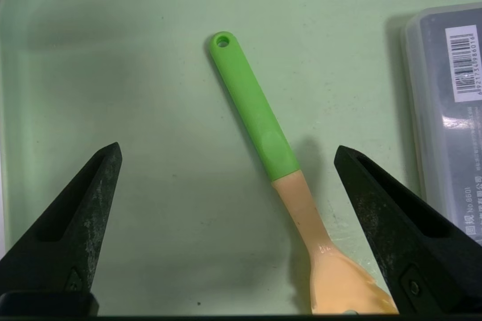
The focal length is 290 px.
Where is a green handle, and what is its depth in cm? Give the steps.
Pixel: (251, 101)
Opposite edges: (218, 33), (286, 174)
Size in pixels = sqrt((286 - 218)^2 + (174 - 33)^2) = 157 px
True size: about 7.5 cm
Distance from the camera = focal length * true size / size in pixels = 290 * 7.5 / 157 = 13.9 cm
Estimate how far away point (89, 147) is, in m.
0.15
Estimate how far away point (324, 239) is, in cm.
12.8
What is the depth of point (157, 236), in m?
0.14
